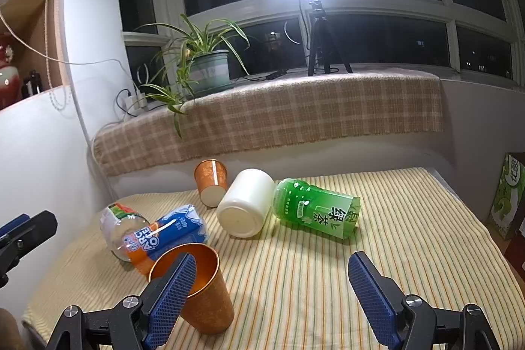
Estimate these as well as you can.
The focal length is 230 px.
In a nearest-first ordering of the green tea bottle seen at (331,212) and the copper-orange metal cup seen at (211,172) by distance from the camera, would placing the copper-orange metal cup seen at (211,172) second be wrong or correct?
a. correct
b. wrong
a.

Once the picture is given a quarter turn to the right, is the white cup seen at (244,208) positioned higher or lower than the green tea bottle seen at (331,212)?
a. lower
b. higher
b.

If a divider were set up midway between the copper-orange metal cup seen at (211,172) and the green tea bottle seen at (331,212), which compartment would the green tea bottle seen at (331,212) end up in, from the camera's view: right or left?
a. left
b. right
b.

